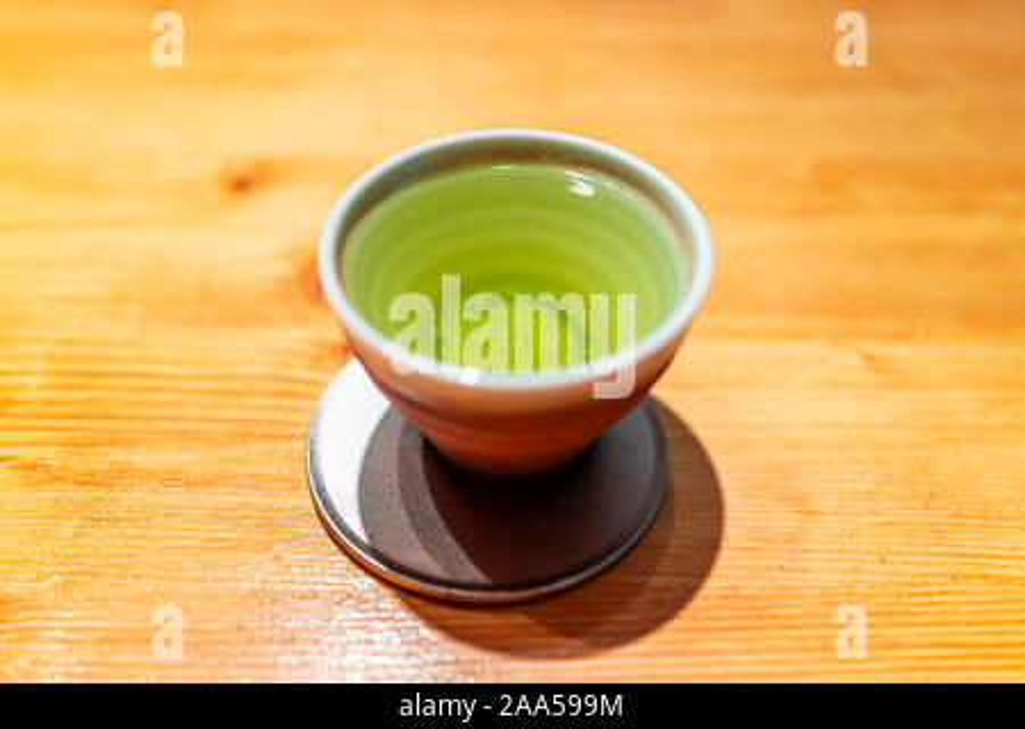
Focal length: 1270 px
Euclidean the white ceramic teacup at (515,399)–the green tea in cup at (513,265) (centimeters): 8
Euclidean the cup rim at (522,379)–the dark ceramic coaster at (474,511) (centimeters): 6
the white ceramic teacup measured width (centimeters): 8
